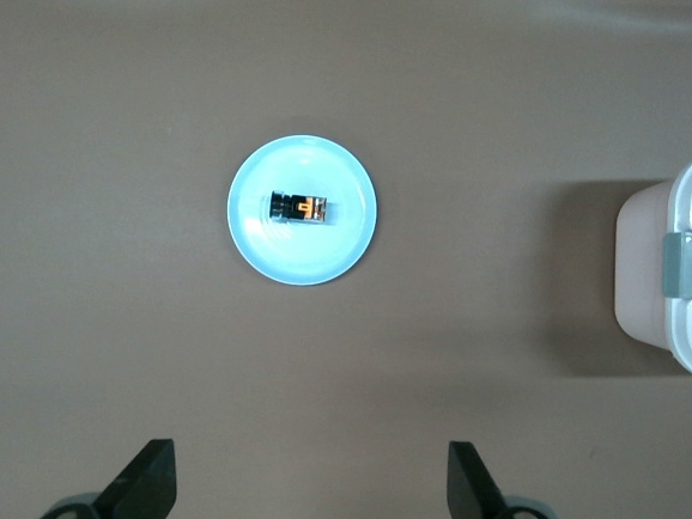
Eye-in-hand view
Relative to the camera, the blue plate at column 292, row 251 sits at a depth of 59.4 centimetres.
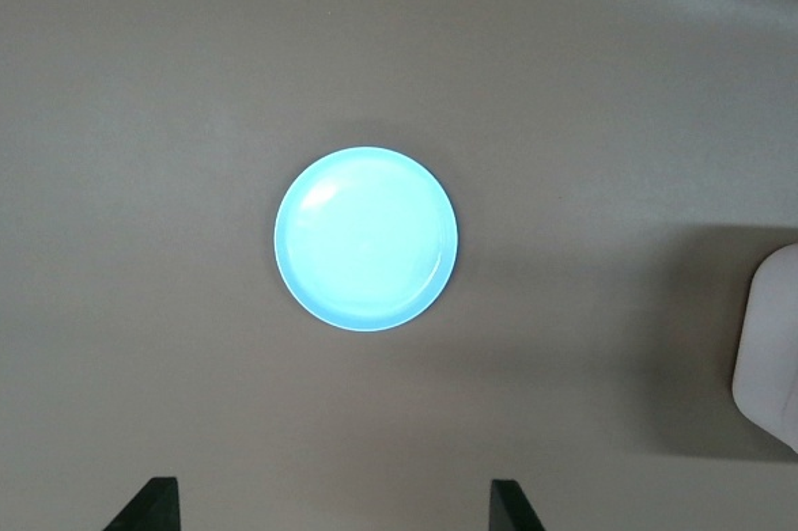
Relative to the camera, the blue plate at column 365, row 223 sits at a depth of 54.4 centimetres.
